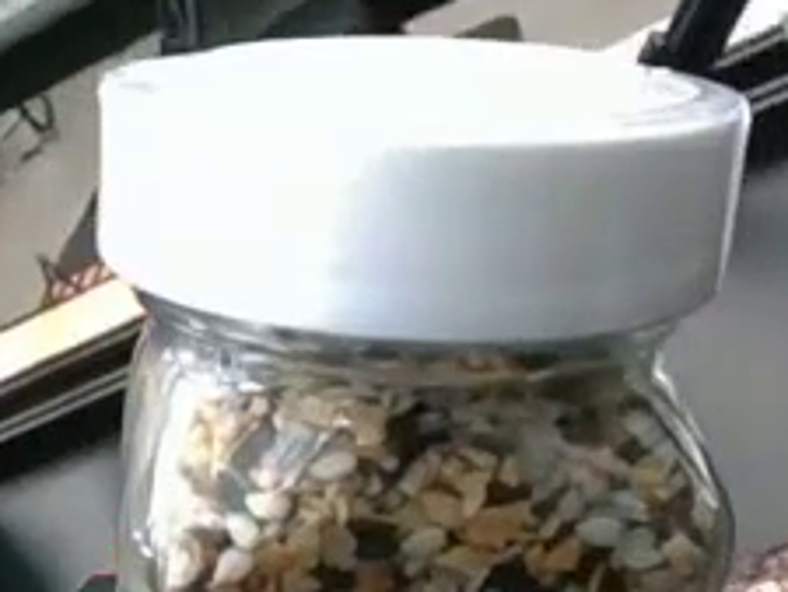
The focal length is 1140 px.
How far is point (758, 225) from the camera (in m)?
0.44
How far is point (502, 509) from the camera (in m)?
0.07
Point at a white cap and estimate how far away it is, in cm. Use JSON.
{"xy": [379, 187], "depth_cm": 6.6}
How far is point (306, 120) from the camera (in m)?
0.07
